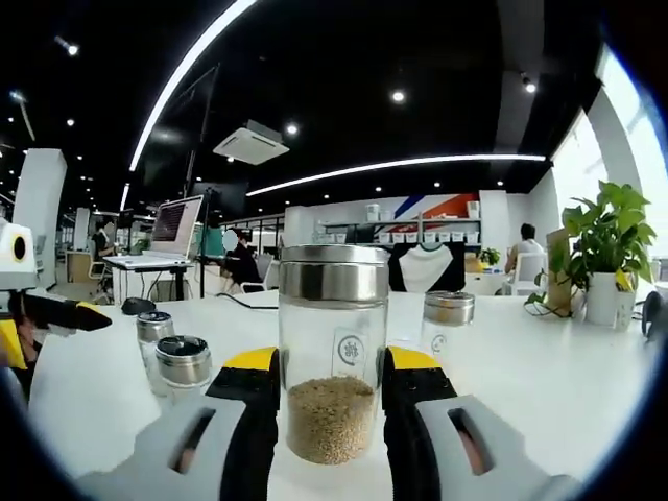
Input: If a scanner read the photo column by column starting from the left, which would it reach first: the laptop or the seasoning bottle seen at (332, 287)?
Output: The laptop.
Input: Quick one: tapping the shiny metal cap seen at (351, 273) to move it farther from the laptop. right or left side, as seen in the image?
Output: Left.
Input: When painting this scene from back to front, would the seasoning bottle seen at (332, 287) be painted after the laptop?
Output: Yes.
